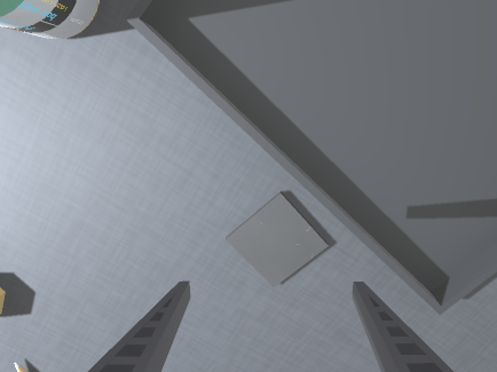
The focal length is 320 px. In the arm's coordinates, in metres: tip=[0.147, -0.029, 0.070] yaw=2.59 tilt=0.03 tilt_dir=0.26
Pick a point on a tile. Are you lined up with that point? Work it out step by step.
Tile: pixel (276, 239)
Going straight down, the gripper lands at: (274, 220)
Gap right in the picture ≈ 0.001 m
Gap up in the picture ≈ -0.013 m
Picture right, in the arm's axes = (cos(yaw), sin(yaw)) = (cos(2.59), sin(2.59)) = (-0.852, 0.524)
Picture up, in the arm's axes = (-sin(yaw), cos(yaw)) = (-0.524, -0.852)
Move = gap right × picture right + gap up × picture up = 0.001 × (-0.852, 0.524) + (-0.013) × (-0.524, -0.852) = (0.006, 0.012) m
Target = tip + move = (0.147, -0.029) + (0.006, 0.012) = (0.153, -0.017) m
Distance to move = √(0.006² + 0.012²) = 0.013 m
Lined up (within 0.02 m)? 0.013 < 0.02, so yes
